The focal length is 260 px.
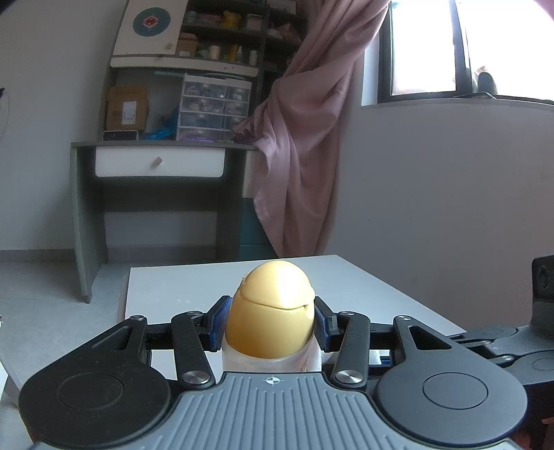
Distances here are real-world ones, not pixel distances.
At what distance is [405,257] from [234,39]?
4.955 feet

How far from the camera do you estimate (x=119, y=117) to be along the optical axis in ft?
3.809

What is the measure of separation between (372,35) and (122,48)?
1298 mm

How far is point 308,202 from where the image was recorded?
48.72 inches

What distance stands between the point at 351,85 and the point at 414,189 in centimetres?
61.0

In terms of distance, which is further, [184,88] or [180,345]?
[184,88]

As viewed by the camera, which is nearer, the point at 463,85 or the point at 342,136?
the point at 463,85

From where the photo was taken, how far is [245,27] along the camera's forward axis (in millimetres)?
1210

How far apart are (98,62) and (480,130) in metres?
1.945

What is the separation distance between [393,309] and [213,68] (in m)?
1.464

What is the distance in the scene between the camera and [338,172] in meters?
1.195

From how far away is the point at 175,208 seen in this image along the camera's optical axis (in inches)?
61.82

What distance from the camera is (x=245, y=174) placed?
1170 mm

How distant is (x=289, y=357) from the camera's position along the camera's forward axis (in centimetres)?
10.0

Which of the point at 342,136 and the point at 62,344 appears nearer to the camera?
the point at 62,344

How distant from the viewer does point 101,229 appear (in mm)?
1344

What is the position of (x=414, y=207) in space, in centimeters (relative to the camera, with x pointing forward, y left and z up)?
(83.8, -49.4, 11.9)

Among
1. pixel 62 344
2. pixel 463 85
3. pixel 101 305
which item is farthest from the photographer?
pixel 101 305

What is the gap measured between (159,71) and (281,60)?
2.469ft

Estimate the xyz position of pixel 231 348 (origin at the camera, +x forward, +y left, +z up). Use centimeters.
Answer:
(10.4, 1.8, -4.5)

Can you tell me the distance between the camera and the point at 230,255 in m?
1.417

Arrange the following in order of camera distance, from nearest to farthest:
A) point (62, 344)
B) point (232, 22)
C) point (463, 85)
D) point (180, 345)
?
1. point (180, 345)
2. point (463, 85)
3. point (62, 344)
4. point (232, 22)

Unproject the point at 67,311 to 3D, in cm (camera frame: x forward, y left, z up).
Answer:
(91.8, 98.8, -33.7)
